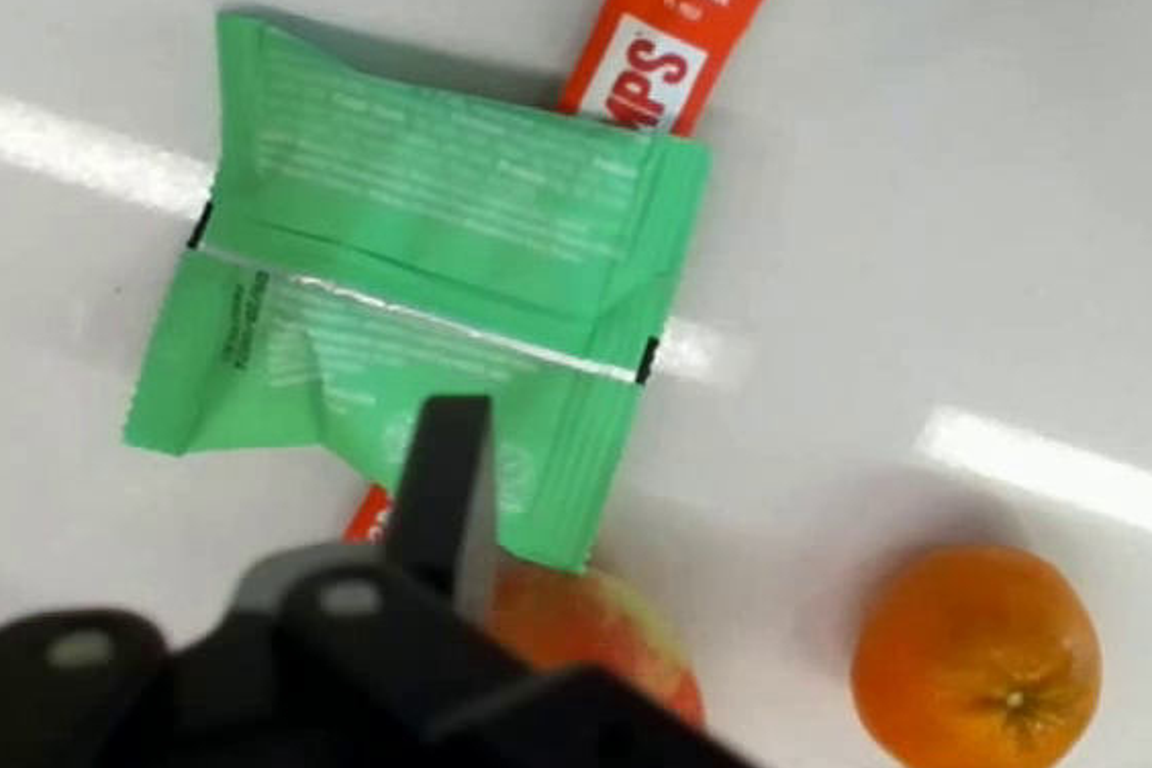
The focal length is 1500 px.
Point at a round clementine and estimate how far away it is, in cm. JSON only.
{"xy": [975, 654], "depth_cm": 30.9}
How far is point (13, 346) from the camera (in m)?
0.32
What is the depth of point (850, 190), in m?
0.32
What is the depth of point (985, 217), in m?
0.32
